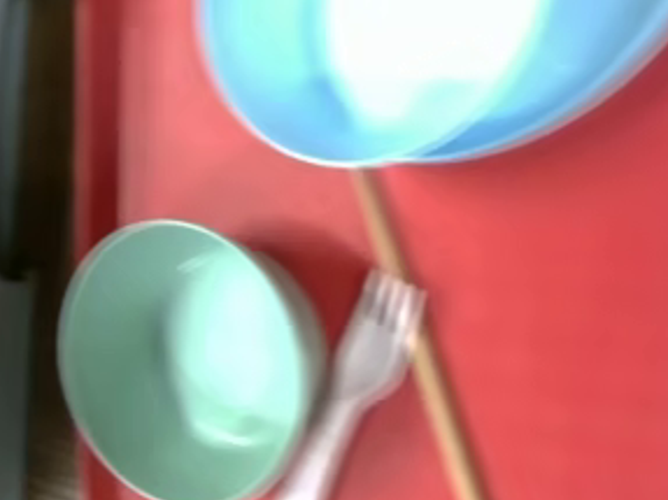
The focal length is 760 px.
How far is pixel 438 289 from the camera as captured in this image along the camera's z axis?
29.9cm

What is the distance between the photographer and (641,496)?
0.275 m

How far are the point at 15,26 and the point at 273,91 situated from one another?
0.485 feet

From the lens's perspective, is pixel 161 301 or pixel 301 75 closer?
pixel 301 75

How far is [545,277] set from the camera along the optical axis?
0.283 m

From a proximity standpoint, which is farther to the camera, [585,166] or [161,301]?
[161,301]

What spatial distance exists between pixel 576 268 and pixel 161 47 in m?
0.202

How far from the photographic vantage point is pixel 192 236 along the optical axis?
0.308 metres

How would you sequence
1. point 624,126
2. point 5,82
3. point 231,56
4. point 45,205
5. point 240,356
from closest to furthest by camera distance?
point 624,126
point 231,56
point 240,356
point 5,82
point 45,205

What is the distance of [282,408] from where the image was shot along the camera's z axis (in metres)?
0.328

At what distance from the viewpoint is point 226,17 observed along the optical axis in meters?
0.307

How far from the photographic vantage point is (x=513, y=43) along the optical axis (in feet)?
0.911

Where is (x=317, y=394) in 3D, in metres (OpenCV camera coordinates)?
(-0.007, 0.059, 0.308)

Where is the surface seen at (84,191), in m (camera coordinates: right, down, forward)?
(-0.120, -0.028, 0.353)

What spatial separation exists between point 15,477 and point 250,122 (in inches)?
10.31

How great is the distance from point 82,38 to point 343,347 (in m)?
0.186

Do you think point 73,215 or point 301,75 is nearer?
point 301,75

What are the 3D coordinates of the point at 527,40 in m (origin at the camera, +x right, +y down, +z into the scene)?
(0.066, -0.072, 0.275)

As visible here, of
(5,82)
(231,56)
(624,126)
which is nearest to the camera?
(624,126)

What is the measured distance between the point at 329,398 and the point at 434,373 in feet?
0.148

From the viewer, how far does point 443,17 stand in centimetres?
28.7

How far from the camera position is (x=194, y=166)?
34.1cm

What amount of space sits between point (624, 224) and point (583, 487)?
0.096m
